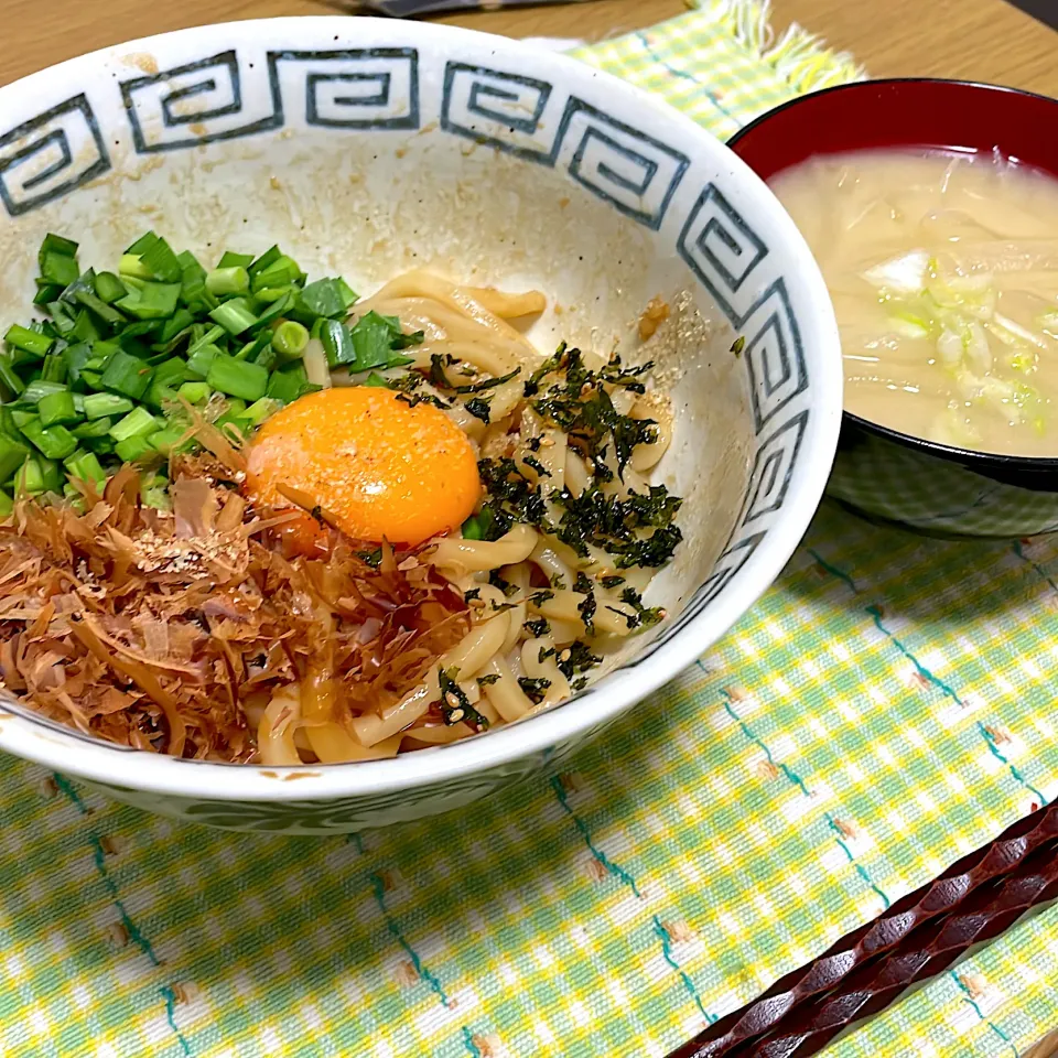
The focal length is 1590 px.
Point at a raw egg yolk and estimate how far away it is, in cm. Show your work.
Pixel: (367, 463)
Edges: (252, 441), (479, 487)
Apparent size = sqrt((479 - 252)^2 + (487 - 441)^2) = 232 px
Physical size ≈ 4.1 cm
Distance = focal length * physical size / apparent size = 1590 * 4.1 / 232 = 28.1 cm
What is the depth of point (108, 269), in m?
0.30
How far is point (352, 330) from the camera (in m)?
0.31
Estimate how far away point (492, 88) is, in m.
0.29
